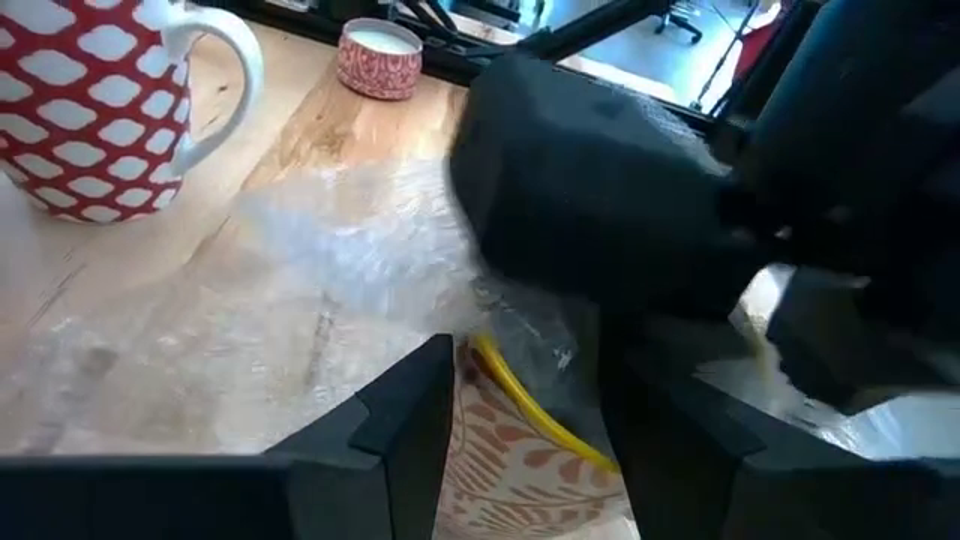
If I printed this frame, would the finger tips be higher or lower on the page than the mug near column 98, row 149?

lower

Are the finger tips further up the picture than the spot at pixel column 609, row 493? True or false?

true

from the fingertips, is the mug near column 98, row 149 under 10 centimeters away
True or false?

false

